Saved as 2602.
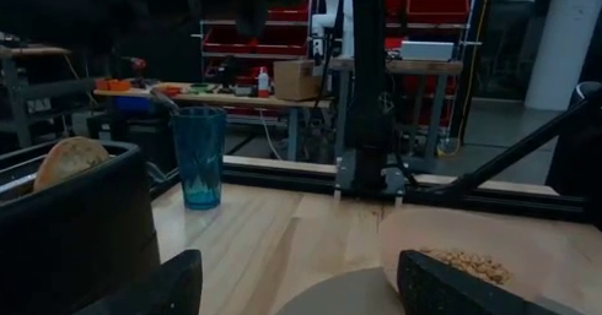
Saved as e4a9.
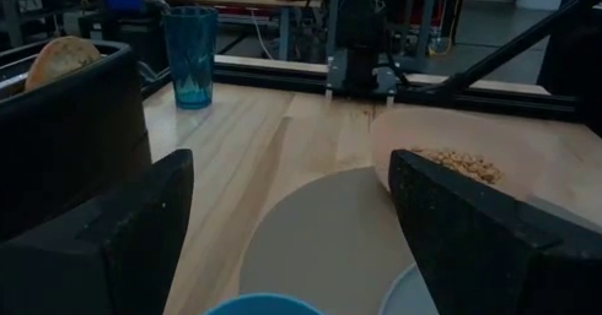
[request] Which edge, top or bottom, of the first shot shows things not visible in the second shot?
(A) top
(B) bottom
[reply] A
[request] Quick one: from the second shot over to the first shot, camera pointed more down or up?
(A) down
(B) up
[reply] B
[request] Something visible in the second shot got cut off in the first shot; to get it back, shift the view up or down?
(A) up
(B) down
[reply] B
